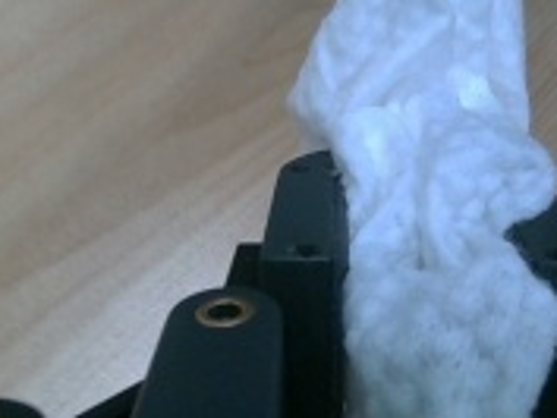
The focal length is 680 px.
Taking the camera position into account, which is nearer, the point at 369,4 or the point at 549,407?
the point at 549,407

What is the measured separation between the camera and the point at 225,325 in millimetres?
74

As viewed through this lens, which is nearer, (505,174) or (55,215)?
(505,174)

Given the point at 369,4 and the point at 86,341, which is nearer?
the point at 369,4

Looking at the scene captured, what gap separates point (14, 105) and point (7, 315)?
0.06 m

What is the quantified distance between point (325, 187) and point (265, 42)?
11.9cm

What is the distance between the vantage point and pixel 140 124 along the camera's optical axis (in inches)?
7.72

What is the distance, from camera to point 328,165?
0.355 feet

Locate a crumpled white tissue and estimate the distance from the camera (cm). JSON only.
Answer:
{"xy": [432, 161], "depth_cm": 9.4}

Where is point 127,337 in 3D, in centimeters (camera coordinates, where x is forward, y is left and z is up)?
(17.2, 3.6, -3.2)

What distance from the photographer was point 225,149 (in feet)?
0.63

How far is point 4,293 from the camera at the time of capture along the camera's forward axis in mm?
177

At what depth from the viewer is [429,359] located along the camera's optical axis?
0.08m

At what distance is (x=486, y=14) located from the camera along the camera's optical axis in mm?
111

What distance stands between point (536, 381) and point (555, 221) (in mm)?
23

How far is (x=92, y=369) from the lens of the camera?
6.65 inches

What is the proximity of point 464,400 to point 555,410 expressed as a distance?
0.01 m

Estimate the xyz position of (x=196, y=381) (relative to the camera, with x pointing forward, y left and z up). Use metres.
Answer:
(0.065, 0.007, -0.016)
